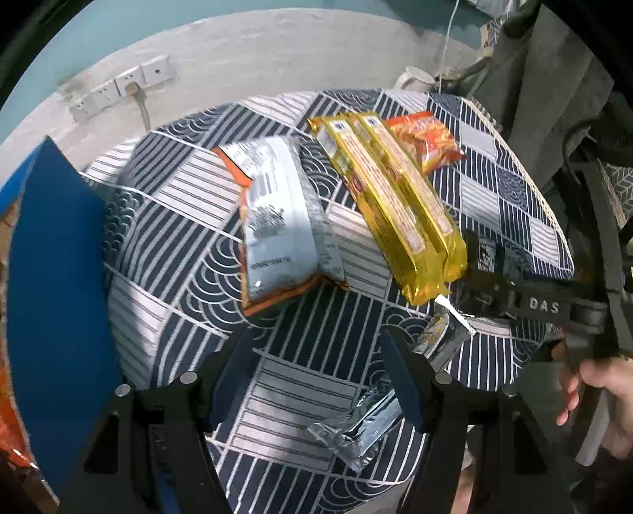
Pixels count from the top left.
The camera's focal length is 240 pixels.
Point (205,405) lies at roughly 6.3 cm from the camera.
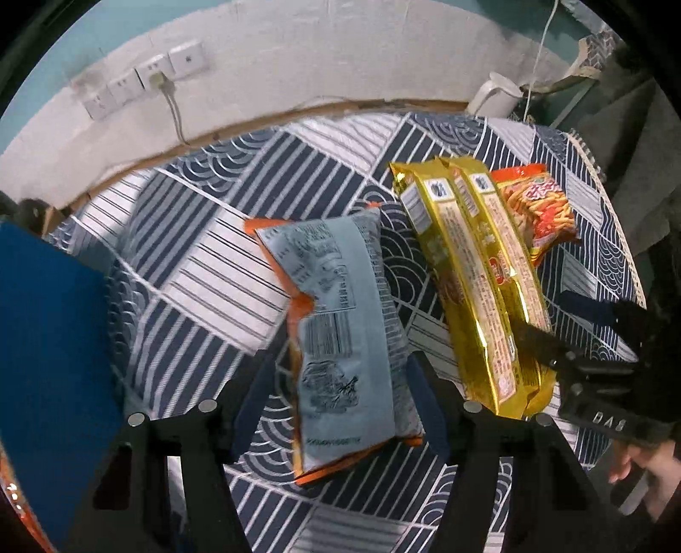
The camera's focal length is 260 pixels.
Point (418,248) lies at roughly 18.2 cm from the camera.
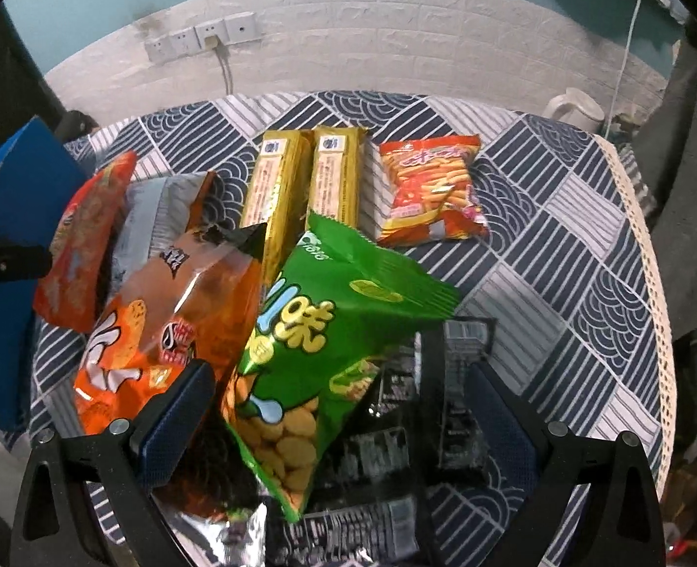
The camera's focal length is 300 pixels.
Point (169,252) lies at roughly 11.4 cm from the camera.
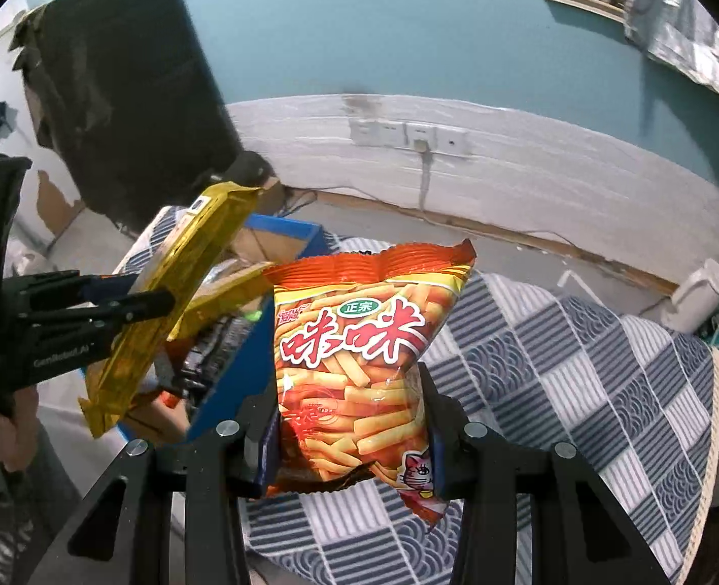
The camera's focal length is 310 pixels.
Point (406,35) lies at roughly 53.5 cm from the camera.
